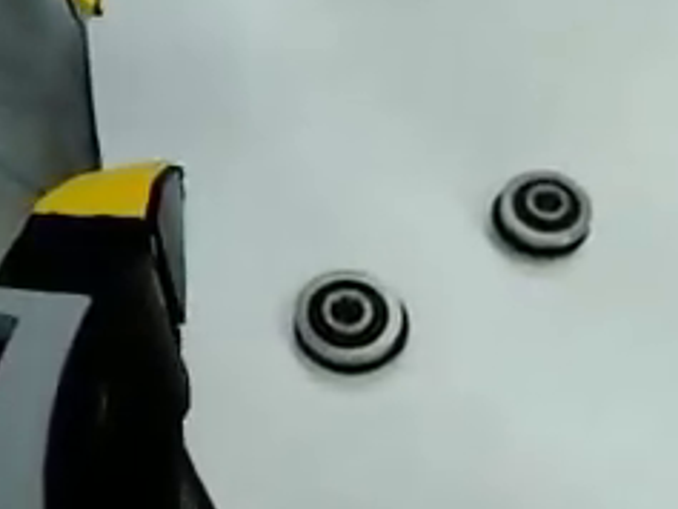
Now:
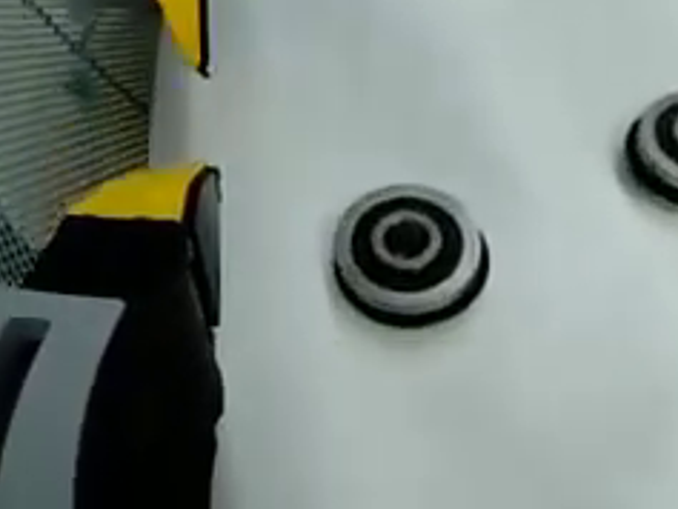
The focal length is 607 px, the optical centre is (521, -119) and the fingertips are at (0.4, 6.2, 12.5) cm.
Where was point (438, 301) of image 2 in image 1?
[376, 353]
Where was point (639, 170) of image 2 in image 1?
[504, 233]
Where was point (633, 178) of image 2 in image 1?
[501, 240]
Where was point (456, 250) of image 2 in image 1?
[384, 315]
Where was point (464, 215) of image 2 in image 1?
[385, 288]
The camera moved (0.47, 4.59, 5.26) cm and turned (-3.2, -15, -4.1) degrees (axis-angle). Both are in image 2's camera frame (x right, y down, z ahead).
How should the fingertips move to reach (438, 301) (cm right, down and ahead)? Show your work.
In image 1: (376, 353)
Lens distortion: too large to triangulate
Depth by eye ~ 12.9 cm
Right of the camera ~ -2.2 cm
Down from the camera ~ 10.9 cm
Offset = (right, down, depth) - fingertips = (-2.2, 10.9, 12.9) - (0.4, 6.2, 12.5) = (-2.6, 4.7, 0.4) cm
Between the fingers? no
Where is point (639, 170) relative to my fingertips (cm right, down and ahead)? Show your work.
In image 1: (504, 233)
Lens distortion: too large to triangulate
Depth by eye ~ 18.0 cm
Right of the camera ~ 3.8 cm
Down from the camera ~ 9.5 cm
Offset = (right, down, depth) - fingertips = (3.8, 9.5, 18.0) - (0.4, 6.2, 12.5) = (3.4, 3.3, 5.5) cm
Between the fingers? no
